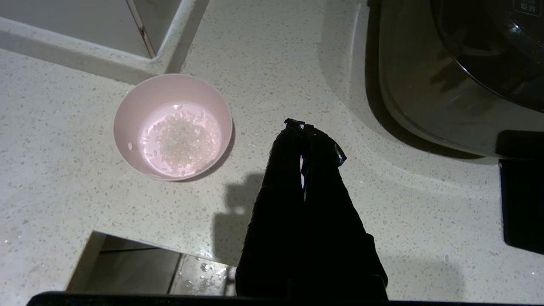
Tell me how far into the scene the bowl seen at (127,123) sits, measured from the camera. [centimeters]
31.2
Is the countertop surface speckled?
Yes, it is speckled.
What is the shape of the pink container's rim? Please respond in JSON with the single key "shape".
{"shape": "round"}
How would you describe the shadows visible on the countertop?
Visible shadows fall on the countertop, including one beside the dark gripper.
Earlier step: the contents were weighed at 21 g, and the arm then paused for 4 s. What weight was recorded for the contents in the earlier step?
21 g
